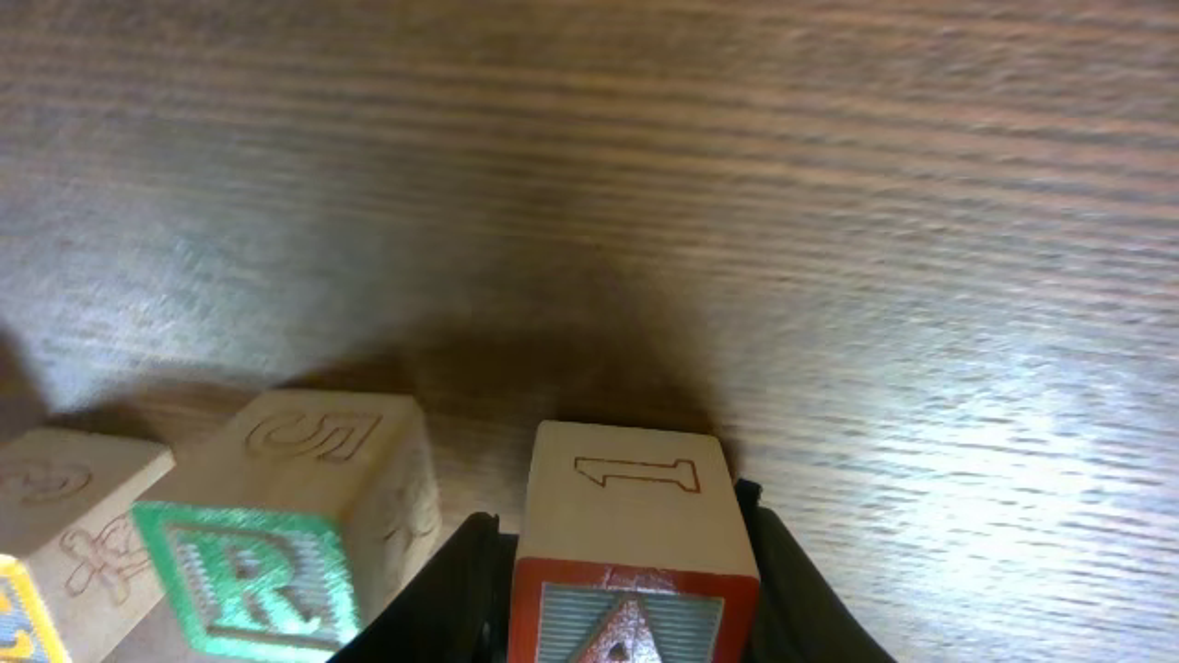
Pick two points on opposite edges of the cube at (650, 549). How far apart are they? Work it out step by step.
True span ≈ 2.9 cm
Edges: (521, 541), (752, 556)
Span in the image = √((752 - 521)² + (556 - 541)²) = 231 px
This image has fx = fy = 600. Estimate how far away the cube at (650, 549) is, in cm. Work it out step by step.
Depth = focal length × true span / span in the image = 600 × 2.9 / 231 = 7.5 cm
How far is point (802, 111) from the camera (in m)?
0.078
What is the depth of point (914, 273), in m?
0.085
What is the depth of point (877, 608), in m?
0.109
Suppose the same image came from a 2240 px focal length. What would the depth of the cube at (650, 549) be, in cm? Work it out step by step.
Depth = focal length × true span / span in the image = 2240 × 2.9 / 231 = 28.1 cm
